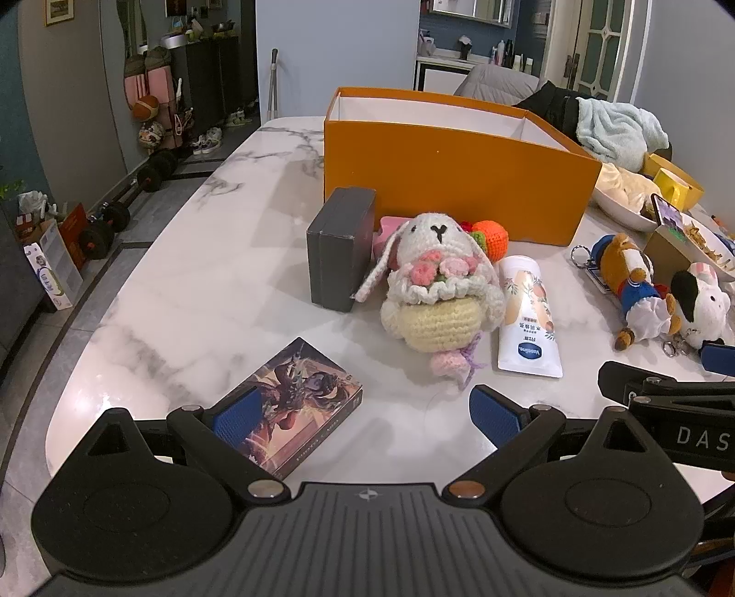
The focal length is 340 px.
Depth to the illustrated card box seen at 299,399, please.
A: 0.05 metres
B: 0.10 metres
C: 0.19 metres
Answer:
C
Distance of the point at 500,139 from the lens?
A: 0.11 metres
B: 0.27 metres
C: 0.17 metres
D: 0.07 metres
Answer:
B
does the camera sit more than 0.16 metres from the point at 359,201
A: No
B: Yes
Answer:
B
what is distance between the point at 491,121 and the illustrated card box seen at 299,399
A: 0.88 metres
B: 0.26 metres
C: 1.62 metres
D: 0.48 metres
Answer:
D
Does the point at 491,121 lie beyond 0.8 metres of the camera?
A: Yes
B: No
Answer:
B
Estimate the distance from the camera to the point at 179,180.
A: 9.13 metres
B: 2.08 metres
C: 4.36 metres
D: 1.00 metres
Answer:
B
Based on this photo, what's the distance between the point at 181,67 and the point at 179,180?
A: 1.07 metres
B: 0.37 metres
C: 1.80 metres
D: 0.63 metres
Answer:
A
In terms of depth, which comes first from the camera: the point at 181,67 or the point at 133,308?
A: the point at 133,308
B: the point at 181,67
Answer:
A
